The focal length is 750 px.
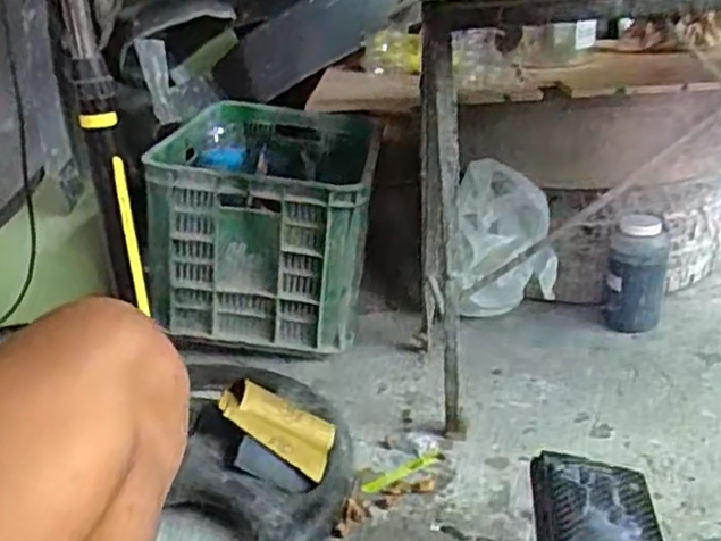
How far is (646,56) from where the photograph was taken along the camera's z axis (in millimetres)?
1409

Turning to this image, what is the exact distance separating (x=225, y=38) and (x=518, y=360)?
1.257 m

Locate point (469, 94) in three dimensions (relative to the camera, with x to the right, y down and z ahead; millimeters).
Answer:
(176, -283, 1218)

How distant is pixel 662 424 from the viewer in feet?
3.397

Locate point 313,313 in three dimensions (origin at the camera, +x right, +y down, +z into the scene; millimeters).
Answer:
(-77, 70, 1249)

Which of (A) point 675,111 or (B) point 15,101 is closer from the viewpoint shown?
(A) point 675,111

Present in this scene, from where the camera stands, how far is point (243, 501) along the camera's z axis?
2.941 feet

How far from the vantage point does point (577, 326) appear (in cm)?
133.8

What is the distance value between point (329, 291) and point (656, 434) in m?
0.521

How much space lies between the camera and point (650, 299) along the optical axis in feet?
4.066

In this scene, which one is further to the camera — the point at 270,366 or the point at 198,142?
the point at 198,142

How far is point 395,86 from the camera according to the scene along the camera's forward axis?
1404mm

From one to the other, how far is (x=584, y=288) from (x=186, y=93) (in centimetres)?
102.8

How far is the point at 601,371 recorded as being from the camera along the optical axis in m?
1.179

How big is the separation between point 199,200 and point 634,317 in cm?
75.3

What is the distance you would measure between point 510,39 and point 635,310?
63.3cm

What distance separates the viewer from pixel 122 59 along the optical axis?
1.404 metres

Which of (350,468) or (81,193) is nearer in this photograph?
(350,468)

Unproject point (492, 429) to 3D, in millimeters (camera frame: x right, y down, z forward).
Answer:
(188, 226, 1077)

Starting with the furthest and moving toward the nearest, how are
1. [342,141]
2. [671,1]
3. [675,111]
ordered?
1. [342,141]
2. [675,111]
3. [671,1]

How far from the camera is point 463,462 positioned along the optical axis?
3.318ft

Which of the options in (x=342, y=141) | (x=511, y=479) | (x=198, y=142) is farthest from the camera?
(x=342, y=141)

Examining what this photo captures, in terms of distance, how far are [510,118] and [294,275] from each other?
0.444 metres
